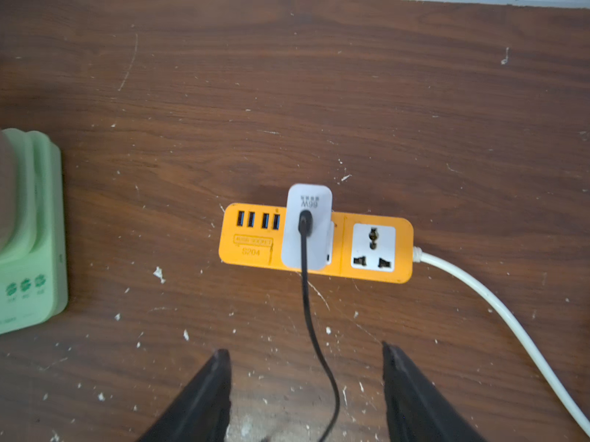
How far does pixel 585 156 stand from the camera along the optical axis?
22.0 centimetres

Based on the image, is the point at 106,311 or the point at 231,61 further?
the point at 231,61

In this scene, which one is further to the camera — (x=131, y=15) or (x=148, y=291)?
(x=131, y=15)

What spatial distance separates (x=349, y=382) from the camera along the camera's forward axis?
20.9cm

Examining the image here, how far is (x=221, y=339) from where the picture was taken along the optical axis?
9.00 inches

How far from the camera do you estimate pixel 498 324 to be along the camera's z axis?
0.662 ft

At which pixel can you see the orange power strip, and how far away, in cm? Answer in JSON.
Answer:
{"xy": [248, 245], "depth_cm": 21.0}

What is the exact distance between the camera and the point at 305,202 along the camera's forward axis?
15.9 centimetres

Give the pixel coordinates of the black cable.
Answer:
[307,314]

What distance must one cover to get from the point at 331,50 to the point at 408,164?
0.484 ft

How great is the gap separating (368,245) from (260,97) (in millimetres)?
191

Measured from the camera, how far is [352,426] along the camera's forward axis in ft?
0.664

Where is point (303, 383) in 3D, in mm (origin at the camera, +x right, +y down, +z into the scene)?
(8, 131, 213)

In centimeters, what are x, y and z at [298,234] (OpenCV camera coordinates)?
(0.3, 0.8, 15.6)

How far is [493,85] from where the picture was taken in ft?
0.801

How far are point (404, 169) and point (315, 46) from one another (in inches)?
6.46

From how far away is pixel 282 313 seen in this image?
22.6cm

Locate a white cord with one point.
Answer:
(489, 299)

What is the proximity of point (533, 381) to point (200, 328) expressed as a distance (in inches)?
11.09

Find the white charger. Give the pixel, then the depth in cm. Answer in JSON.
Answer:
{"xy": [318, 245], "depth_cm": 15.2}

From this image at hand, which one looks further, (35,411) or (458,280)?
(35,411)
